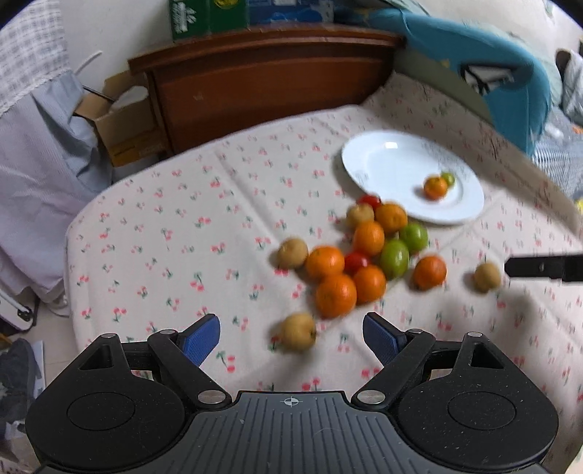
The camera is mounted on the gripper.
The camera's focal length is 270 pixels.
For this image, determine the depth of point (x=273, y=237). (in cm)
26.5 cm.
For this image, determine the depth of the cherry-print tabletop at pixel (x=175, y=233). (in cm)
27.0 cm.
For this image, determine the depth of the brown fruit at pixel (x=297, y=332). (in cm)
18.4 cm.
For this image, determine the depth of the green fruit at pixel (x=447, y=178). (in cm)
30.1 cm.
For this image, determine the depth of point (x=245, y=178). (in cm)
32.4 cm.
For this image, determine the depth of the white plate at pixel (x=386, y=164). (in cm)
34.4 cm.
